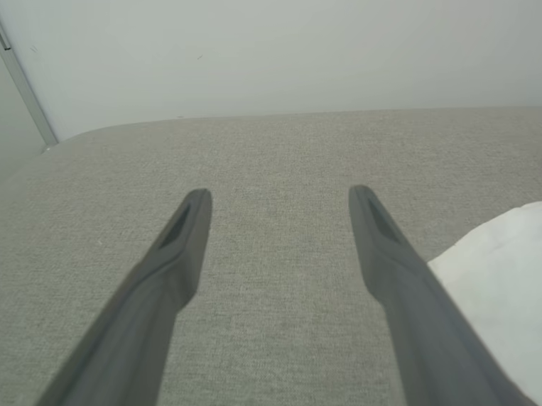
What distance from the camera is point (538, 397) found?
0.16 m

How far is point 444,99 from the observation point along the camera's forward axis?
1.921ft

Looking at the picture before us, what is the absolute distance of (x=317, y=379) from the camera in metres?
0.18

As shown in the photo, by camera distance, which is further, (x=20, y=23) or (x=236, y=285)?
(x=20, y=23)

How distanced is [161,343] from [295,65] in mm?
580

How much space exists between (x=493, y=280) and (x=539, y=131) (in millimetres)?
239

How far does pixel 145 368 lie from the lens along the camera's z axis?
0.07 metres

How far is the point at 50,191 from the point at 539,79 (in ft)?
2.40

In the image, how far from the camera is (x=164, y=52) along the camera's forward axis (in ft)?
1.98

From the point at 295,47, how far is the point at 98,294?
48.4 centimetres

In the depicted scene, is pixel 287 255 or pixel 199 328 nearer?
pixel 199 328

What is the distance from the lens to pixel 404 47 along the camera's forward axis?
54.3 centimetres

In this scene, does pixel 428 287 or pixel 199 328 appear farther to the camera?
pixel 199 328

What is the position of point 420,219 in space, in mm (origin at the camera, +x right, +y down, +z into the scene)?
(111, 13, 255)

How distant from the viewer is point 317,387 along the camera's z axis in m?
0.18

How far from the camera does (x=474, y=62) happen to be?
1.772 ft

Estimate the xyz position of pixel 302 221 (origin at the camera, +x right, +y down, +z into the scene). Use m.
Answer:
(0.025, 0.014, 0.270)

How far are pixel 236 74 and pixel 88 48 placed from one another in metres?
0.27

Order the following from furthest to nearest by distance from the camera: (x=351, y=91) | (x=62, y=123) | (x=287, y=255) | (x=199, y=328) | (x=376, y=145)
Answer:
1. (x=62, y=123)
2. (x=351, y=91)
3. (x=376, y=145)
4. (x=287, y=255)
5. (x=199, y=328)

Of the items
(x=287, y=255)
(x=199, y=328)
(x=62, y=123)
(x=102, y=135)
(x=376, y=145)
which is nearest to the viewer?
(x=199, y=328)

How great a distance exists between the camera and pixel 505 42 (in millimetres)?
514

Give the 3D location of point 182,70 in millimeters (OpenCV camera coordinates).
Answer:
(-160, -239, 620)

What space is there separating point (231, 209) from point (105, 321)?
22.6 centimetres
